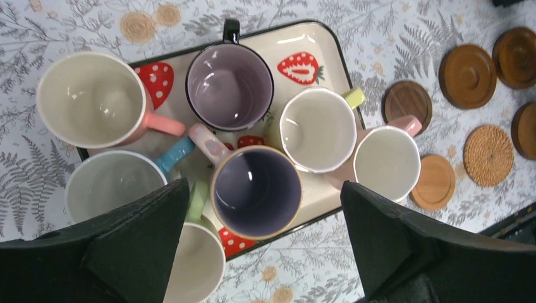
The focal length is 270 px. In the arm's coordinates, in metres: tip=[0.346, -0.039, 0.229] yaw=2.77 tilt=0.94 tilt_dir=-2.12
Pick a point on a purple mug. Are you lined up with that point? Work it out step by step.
Purple mug: at (255, 184)
Where the gripper would land if it went straight down: (229, 175)
Error right in the picture ≈ 0.034 m
Error up in the picture ≈ -0.013 m
Picture right, in the arm's axes = (cos(yaw), sin(yaw)) = (cos(2.77), sin(2.77)) = (-0.932, 0.363)
Picture up, in the arm's axes = (-sin(yaw), cos(yaw)) = (-0.363, -0.932)
Move = error right × picture right + error up × picture up = 0.034 × (-0.932, 0.363) + (-0.013) × (-0.363, -0.932) = (-0.027, 0.024) m
Target = tip + move = (0.346, -0.039) + (-0.027, 0.024) = (0.319, -0.015) m
Length of the move = √((-0.027)² + 0.024²) = 0.036 m
Lined up (within 0.02 m)? 0.036 ≥ 0.02, so no
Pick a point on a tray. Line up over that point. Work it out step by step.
Tray: at (300, 38)
Where the gripper would land if it went straight down: (229, 175)
Error right in the picture ≈ 0.096 m
Error up in the picture ≈ 0.191 m
Picture right, in the arm's axes = (cos(yaw), sin(yaw)) = (cos(2.77), sin(2.77)) = (-0.932, 0.363)
Picture up, in the arm's axes = (-sin(yaw), cos(yaw)) = (-0.363, -0.932)
Move = error right × picture right + error up × picture up = 0.096 × (-0.932, 0.363) + 0.191 × (-0.363, -0.932) = (-0.159, -0.143) m
Target = tip + move = (0.346, -0.039) + (-0.159, -0.143) = (0.187, -0.182) m
Length of the move = √((-0.159)² + (-0.143)²) = 0.214 m
Lined up to begin with (within 0.02 m)? 0.214 ≥ 0.02, so no
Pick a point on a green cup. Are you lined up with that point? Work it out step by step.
Green cup: at (198, 269)
Where the gripper would land if it went straight down: (229, 175)
Error right in the picture ≈ -0.036 m
Error up in the picture ≈ -0.094 m
Picture right, in the arm's axes = (cos(yaw), sin(yaw)) = (cos(2.77), sin(2.77)) = (-0.932, 0.363)
Picture up, in the arm's axes = (-sin(yaw), cos(yaw)) = (-0.363, -0.932)
Move = error right × picture right + error up × picture up = -0.036 × (-0.932, 0.363) + (-0.094) × (-0.363, -0.932) = (0.068, 0.075) m
Target = tip + move = (0.346, -0.039) + (0.068, 0.075) = (0.414, 0.036) m
Length of the move = √(0.068² + 0.075²) = 0.101 m
Lined up (within 0.02 m)? 0.101 ≥ 0.02, so no
